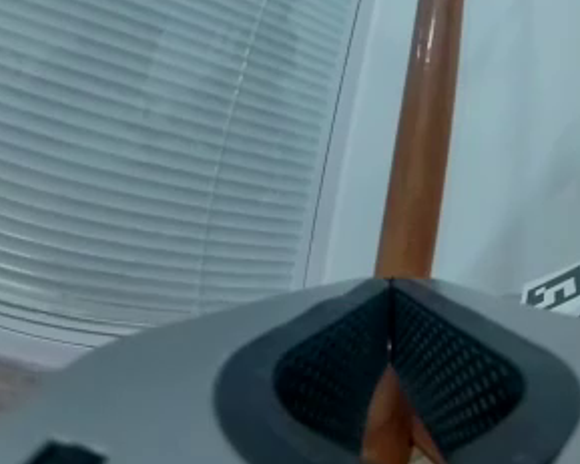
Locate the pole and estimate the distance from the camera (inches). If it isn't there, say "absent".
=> column 432, row 63, 5 inches
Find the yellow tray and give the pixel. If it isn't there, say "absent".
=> absent
